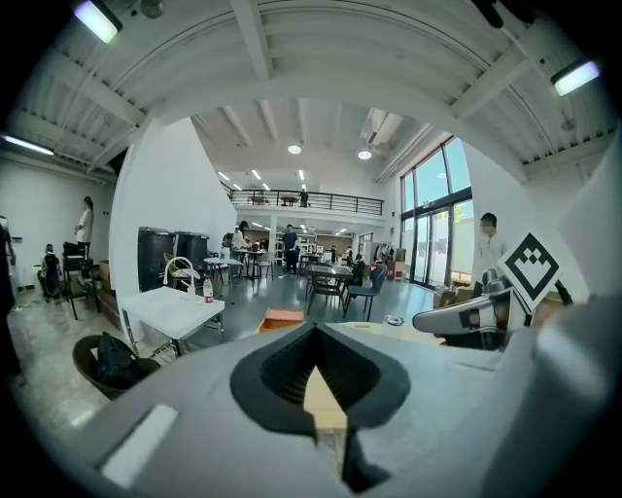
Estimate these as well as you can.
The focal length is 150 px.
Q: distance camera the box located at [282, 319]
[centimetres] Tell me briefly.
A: Roughly 83cm from the viewpoint.
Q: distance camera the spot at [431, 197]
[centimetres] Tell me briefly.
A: Roughly 365cm from the viewpoint.
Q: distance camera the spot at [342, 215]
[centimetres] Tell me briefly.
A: Roughly 627cm from the viewpoint.
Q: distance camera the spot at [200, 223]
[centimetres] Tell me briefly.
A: Roughly 295cm from the viewpoint.
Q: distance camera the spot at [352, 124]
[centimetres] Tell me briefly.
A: Roughly 447cm from the viewpoint.
